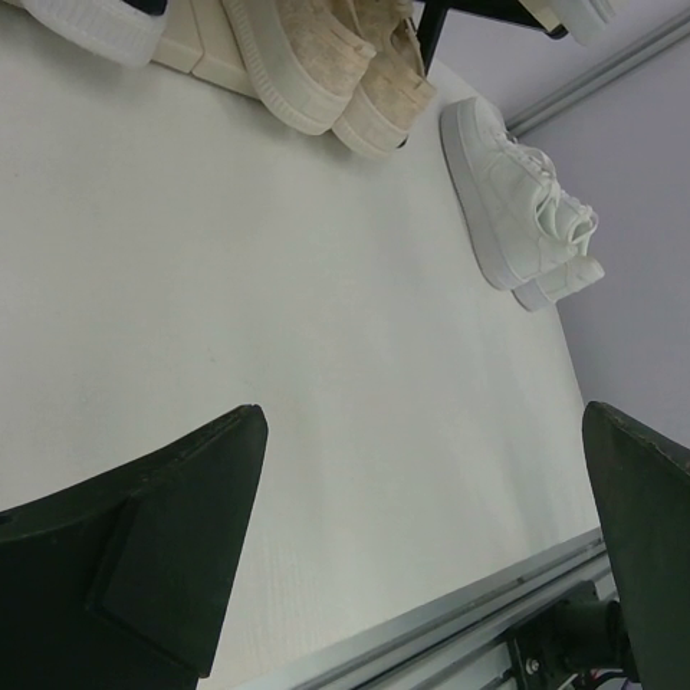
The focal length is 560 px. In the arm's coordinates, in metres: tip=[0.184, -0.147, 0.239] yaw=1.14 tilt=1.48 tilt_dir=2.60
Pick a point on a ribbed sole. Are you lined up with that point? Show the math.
Ribbed sole: at (314, 118)
Spot straight below the gripper: (73, 542)
Gap right in the picture ≈ 0.056 m
Gap up in the picture ≈ 0.334 m
Picture right, in the arm's axes = (cos(yaw), sin(yaw)) = (cos(1.14), sin(1.14)) = (0.418, 0.909)
Picture up, in the arm's axes = (-sin(yaw), cos(yaw)) = (-0.909, 0.418)
Move = gap right × picture right + gap up × picture up = 0.056 × (0.418, 0.909) + 0.334 × (-0.909, 0.418) = (-0.280, 0.191) m
New position = tip + move = (0.184, -0.147) + (-0.280, 0.191) = (-0.096, 0.044) m
Length of the move = √((-0.280)² + 0.191²) = 0.339 m
Lined up (within 0.02 m)? 0.339 ≥ 0.02, so no
